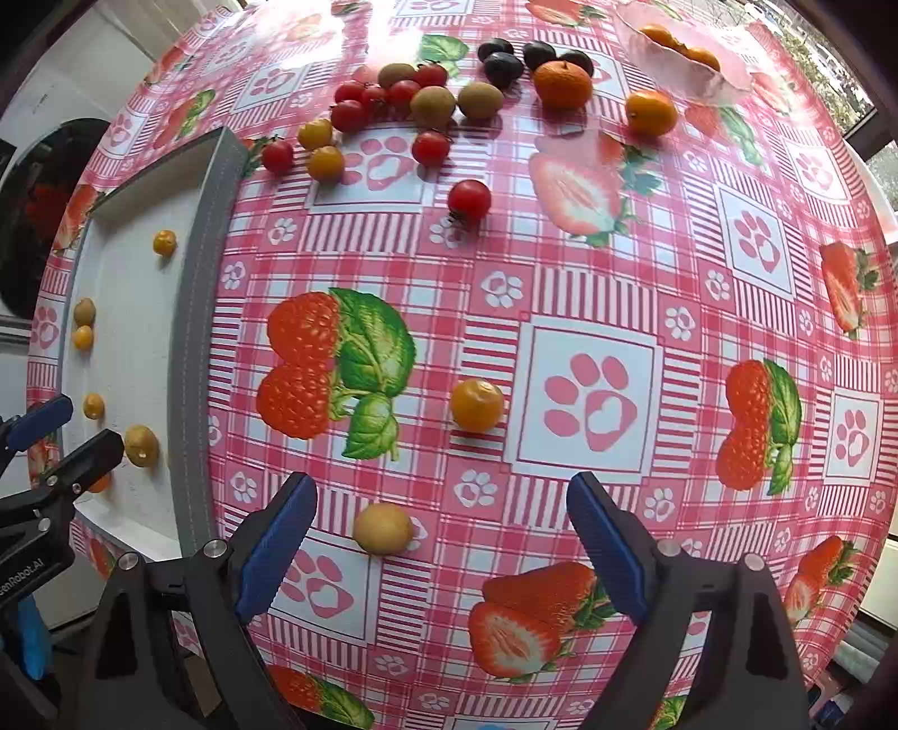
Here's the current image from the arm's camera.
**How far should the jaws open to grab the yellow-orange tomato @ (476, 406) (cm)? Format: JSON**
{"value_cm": 2}

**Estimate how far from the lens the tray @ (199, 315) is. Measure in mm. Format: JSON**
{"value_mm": 164}

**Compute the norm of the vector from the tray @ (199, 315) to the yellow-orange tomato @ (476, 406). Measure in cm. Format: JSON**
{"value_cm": 17}

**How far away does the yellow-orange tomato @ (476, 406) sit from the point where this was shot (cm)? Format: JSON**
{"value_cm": 14}

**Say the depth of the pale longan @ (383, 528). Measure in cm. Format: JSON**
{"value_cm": 14}

